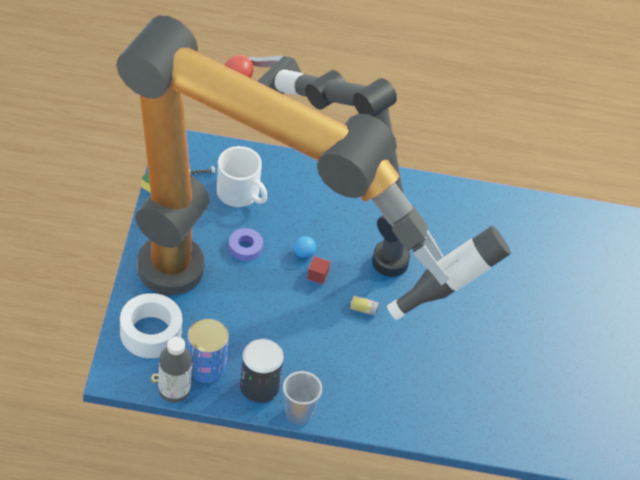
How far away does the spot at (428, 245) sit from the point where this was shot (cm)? It's about 332 cm away.
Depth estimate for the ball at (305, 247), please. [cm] The ball at (305, 247) sits about 373 cm away.
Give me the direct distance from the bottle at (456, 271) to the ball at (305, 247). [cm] Straight line: 54 cm.
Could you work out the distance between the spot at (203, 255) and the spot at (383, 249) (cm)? About 35 cm apart.
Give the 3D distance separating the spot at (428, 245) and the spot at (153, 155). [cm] I'd say 52 cm.
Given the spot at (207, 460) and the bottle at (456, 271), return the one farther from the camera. Probably the spot at (207, 460).
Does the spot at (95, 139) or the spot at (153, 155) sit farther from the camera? The spot at (95, 139).
